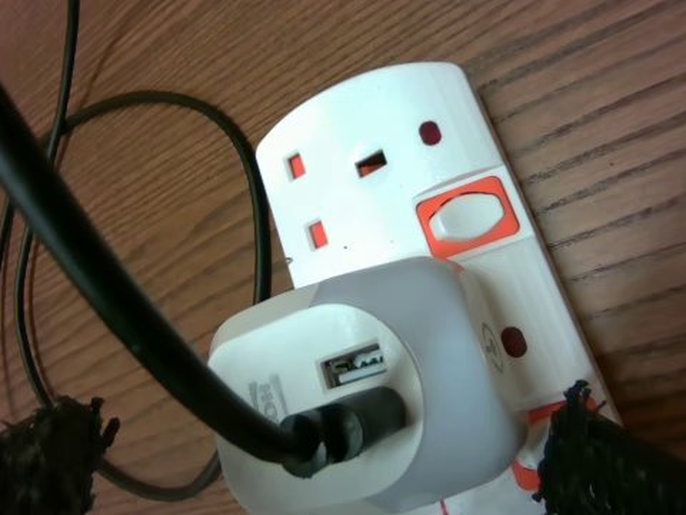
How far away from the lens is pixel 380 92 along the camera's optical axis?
12.6 centimetres

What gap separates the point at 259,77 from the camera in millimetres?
180

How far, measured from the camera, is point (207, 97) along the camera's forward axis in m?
0.19

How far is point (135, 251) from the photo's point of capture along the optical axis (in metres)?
0.21

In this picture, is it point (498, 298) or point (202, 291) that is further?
point (202, 291)

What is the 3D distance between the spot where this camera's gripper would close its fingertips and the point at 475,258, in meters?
0.05

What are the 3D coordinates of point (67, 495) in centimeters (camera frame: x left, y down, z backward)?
(5.0, 4.3, -8.2)

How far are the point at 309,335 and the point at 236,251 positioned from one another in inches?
3.80

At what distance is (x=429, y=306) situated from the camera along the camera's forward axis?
0.09 meters

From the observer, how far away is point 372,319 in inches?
3.42

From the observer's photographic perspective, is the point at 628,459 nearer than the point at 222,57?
Yes

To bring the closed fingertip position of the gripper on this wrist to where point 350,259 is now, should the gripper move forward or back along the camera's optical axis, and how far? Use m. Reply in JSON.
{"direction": "forward", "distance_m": 0.032}

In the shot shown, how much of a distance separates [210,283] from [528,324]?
12.5 cm

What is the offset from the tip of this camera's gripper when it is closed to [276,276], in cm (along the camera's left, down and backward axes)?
(2.1, -2.7, -7.7)

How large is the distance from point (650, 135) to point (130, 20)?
0.742ft

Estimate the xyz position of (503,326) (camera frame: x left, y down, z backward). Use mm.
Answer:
(-37, 16, -108)

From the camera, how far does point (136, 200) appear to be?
212 millimetres

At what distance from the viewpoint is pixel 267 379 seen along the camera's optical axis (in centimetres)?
9.8

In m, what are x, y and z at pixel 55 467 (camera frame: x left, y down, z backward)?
(0.050, 0.036, -0.078)

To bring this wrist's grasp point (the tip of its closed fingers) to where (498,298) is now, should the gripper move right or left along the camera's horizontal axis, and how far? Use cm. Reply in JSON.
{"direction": "right", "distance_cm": 4.0}

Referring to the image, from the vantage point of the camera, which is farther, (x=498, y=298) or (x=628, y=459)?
(x=498, y=298)

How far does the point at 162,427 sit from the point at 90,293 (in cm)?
17.8

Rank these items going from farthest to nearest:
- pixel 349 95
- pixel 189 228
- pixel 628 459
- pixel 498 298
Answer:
pixel 189 228 → pixel 349 95 → pixel 498 298 → pixel 628 459

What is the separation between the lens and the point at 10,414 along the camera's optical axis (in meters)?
0.26

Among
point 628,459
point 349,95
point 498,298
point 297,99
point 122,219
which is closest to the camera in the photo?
point 628,459

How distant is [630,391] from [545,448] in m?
0.03

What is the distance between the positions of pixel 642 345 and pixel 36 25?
13.19 inches
